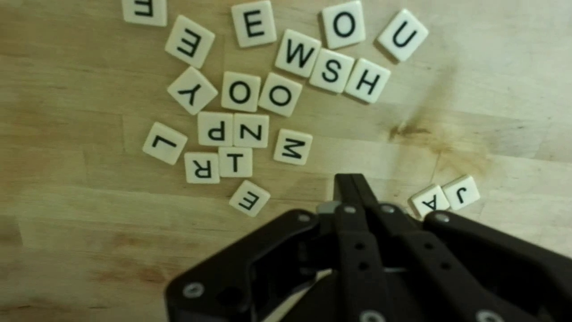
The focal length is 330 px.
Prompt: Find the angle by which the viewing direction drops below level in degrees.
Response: 65

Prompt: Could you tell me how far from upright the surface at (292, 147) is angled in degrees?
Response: 89

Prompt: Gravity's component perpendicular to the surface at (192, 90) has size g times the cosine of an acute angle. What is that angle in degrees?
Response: 1

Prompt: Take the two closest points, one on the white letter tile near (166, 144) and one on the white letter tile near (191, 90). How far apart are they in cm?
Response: 1.3

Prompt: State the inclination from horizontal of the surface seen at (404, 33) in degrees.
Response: 1

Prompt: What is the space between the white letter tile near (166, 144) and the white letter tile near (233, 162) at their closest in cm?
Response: 1.8

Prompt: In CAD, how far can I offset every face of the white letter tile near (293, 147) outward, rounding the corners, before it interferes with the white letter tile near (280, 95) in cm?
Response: 0.9

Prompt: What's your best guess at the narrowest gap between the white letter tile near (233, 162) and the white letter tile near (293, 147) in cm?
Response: 1.2

